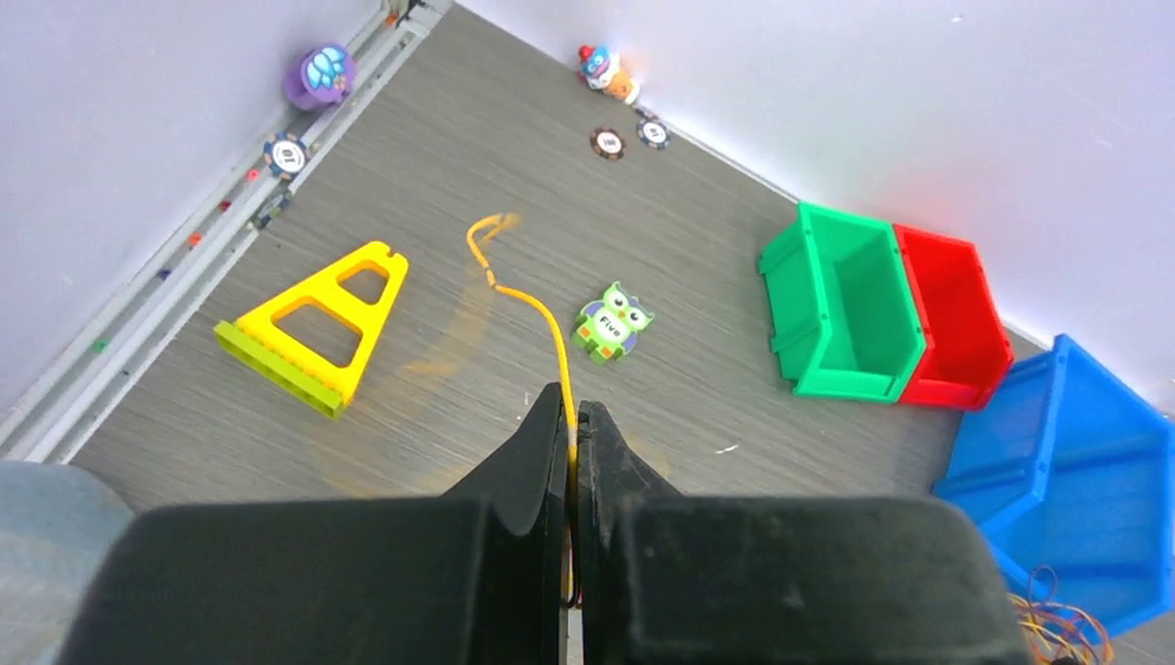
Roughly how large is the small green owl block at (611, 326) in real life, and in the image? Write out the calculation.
Actual size ≈ 5.4 cm
Edges: (588, 304), (633, 346)
Apparent size = √((633 - 588)² + (346 - 304)²) = 62 px
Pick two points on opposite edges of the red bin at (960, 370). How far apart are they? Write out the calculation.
Actual size ≈ 18.4 cm
Edges: (952, 238), (956, 407)
Apparent size = √((956 - 952)² + (407 - 238)²) = 169 px
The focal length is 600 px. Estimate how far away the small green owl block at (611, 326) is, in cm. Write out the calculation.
Distance from the camera = focal length × actual size / apparent size = 600 × 5.4 / 62 = 52.3 cm
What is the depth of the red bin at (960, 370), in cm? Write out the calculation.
Distance from the camera = focal length × actual size / apparent size = 600 × 18.4 / 169 = 65.3 cm
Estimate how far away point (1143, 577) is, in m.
0.513
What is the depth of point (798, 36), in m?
0.570
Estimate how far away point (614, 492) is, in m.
0.083
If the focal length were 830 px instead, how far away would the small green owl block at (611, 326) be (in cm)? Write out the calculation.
Distance from the camera = focal length × actual size / apparent size = 830 × 5.4 / 62 = 72.3 cm
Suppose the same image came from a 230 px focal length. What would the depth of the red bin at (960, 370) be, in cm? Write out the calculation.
Distance from the camera = focal length × actual size / apparent size = 230 × 18.4 / 169 = 25.0 cm
